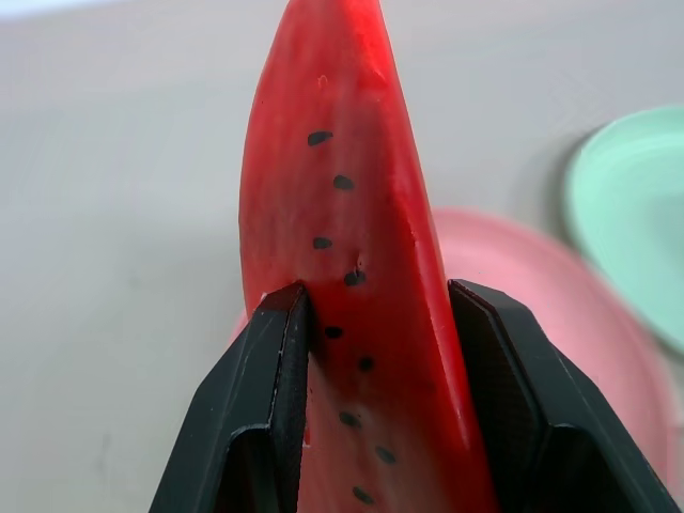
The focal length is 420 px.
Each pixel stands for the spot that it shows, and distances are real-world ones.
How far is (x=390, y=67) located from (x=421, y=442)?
0.07m

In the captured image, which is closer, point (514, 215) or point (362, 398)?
point (362, 398)

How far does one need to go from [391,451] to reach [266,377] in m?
0.03

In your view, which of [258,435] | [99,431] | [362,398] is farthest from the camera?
[99,431]

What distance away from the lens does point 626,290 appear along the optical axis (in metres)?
0.23

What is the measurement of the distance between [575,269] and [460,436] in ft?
0.66

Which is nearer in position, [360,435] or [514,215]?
[360,435]

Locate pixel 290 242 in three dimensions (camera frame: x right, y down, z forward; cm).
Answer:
(-1.2, -0.4, 10.2)

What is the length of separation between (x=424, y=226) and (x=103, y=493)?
0.21 metres

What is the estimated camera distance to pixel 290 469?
0.232ft

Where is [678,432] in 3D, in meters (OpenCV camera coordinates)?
(0.153, 0.080, 0.189)

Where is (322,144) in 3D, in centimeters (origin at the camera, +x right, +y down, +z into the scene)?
(-0.4, -2.4, 8.8)

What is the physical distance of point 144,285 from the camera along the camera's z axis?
26.0 centimetres

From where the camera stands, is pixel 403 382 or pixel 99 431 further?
pixel 99 431

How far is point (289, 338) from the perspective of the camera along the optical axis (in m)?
0.07

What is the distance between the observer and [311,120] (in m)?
0.09

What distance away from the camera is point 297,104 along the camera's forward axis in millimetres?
98

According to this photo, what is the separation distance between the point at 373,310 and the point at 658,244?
25.1 centimetres

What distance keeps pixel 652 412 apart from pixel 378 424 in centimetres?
18.3

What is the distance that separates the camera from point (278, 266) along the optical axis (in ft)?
0.36

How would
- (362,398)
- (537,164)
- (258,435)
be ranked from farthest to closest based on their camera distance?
(537,164)
(362,398)
(258,435)

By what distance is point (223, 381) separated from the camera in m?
0.07

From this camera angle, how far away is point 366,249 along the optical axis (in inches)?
3.09
